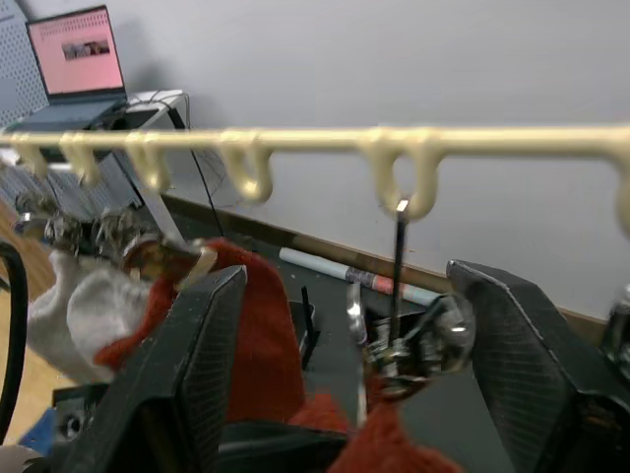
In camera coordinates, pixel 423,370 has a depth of 9 centimeters.
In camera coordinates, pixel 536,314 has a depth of 7 centimeters.
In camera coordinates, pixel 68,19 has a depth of 102 centimeters.
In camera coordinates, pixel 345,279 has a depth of 117 centimeters.
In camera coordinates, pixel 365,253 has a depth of 114 centimeters.
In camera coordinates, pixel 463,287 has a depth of 9 centimeters.
